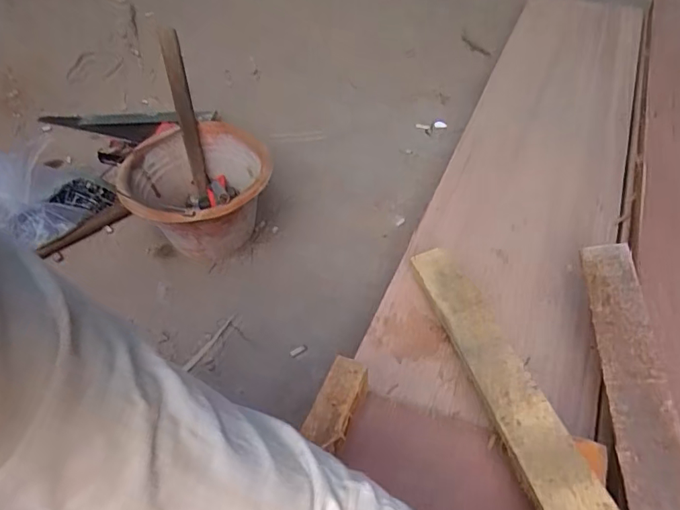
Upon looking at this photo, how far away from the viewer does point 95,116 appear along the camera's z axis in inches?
52.23

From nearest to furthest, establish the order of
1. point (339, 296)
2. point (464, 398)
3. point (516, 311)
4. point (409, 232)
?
point (464, 398)
point (516, 311)
point (339, 296)
point (409, 232)

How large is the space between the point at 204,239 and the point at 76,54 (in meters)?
0.971

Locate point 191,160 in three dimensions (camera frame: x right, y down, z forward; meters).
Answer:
(-0.279, -0.177, 0.979)

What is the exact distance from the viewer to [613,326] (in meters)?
0.601

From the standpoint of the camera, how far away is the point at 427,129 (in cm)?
116.9

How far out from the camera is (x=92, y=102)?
138.6cm

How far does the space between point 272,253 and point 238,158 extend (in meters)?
0.192

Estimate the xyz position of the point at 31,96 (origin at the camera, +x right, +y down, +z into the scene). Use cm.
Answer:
(-81.7, -42.1, 138.4)

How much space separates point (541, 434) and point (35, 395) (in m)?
0.458

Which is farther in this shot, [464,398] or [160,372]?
[464,398]

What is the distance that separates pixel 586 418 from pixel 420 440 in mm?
203

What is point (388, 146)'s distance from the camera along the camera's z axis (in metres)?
1.207

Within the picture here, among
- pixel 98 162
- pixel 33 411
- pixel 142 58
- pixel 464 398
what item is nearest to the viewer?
pixel 33 411

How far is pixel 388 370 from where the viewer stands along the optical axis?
692 mm

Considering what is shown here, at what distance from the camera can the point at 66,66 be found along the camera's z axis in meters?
1.474

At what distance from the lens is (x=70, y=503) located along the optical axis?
0.211 metres

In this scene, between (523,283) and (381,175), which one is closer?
(523,283)

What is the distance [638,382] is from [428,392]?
23.3cm

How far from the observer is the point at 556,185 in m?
0.951

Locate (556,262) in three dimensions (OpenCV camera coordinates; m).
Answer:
(0.324, 0.012, 0.780)

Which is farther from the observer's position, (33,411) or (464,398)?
(464,398)

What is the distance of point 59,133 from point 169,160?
17.59 inches
